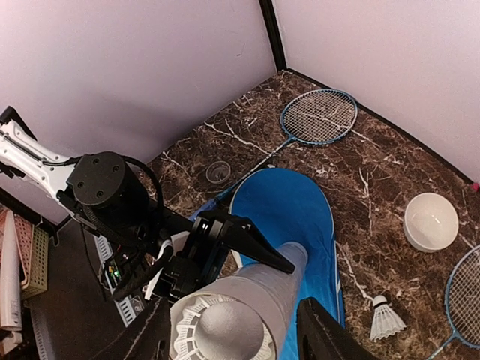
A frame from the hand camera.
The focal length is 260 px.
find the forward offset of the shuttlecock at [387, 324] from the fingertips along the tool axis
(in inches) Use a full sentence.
The gripper's remaining advance to be level with the shuttlecock at [387, 324] is 5.3 in.
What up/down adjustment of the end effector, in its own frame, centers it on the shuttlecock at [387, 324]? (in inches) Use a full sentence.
The up/down offset of the shuttlecock at [387, 324] from the tool axis, in the tool frame, is 10.8 in down.
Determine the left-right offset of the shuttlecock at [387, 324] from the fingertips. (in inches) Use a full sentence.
The left/right displacement of the shuttlecock at [387, 324] relative to the tool tip is 10.2 in to the right.
